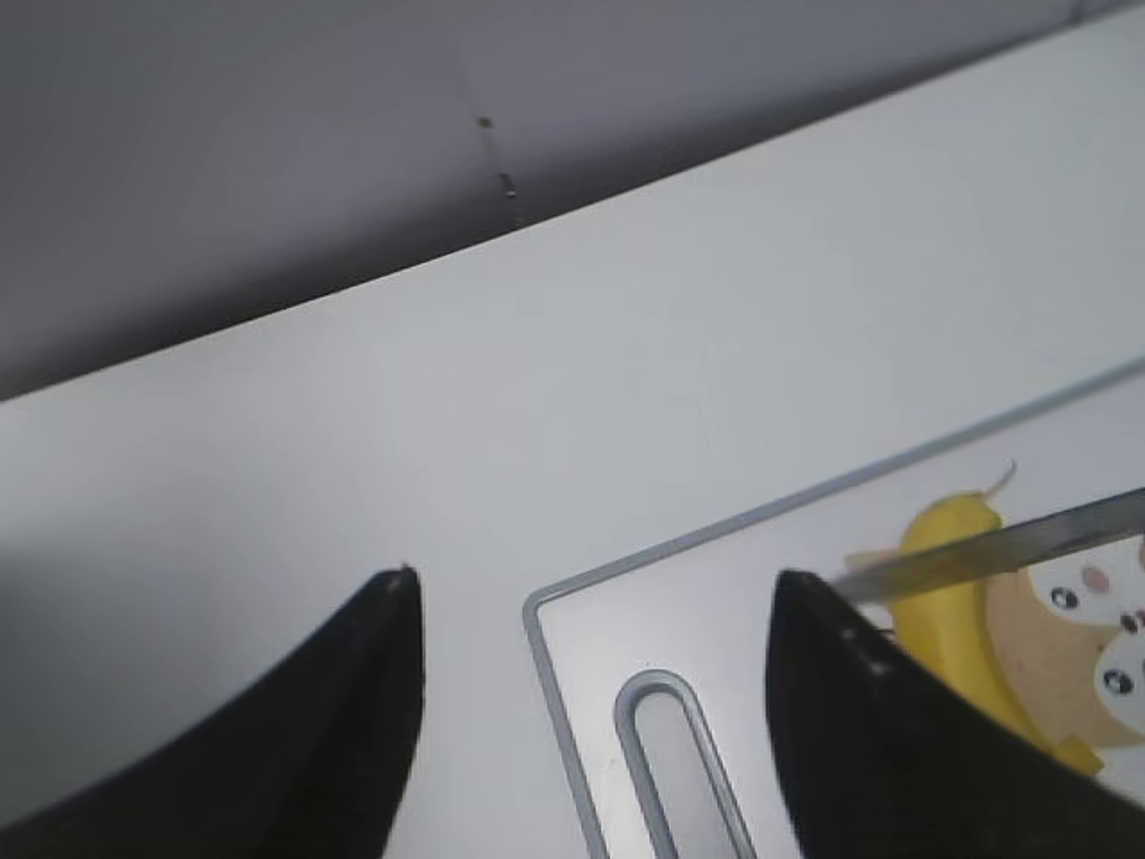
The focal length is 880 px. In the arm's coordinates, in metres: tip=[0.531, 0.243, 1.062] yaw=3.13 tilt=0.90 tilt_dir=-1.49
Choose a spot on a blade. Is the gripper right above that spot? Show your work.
Blade: at (1004, 550)
Spot straight below the gripper: (658, 839)
Offset right in the image ≈ 0.163 m
Offset up in the image ≈ 0.119 m
Image right, in the arm's axes = (cos(yaw), sin(yaw)) = (cos(3.13), sin(3.13)) = (-1.000, 0.012)
Image up, in the arm's axes = (-sin(yaw), cos(yaw)) = (-0.012, -1.000)
Move = offset right × image right + offset up × image up = 0.163 × (-1.000, 0.012) + 0.119 × (-0.012, -1.000) = (-0.164, -0.117) m
New position = tip + move = (0.531, 0.243) + (-0.164, -0.117) = (0.367, 0.126) m
Distance to move = √((-0.164)² + (-0.117)²) = 0.201 m
Lined up (within 0.02 m)? 0.201 ≥ 0.02, so no
